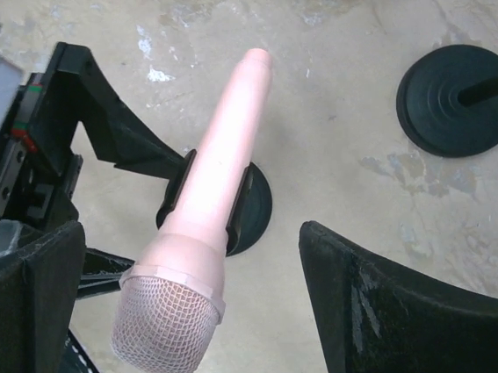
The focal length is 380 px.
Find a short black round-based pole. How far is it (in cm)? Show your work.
Position in the image: (458, 98)
Endpoints: (446, 156), (479, 48)
Apparent size = √((479 - 446)² + (156 - 48)²) = 113 px
Actual size ≈ 10.9 cm
Depth = focal length · actual size / apparent size = 380 · 10.9 / 113 = 36.7 cm
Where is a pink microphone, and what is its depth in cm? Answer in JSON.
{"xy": [171, 304], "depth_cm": 15.2}
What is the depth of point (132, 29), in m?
0.421
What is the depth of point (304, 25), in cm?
40.0
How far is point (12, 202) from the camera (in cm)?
19.6
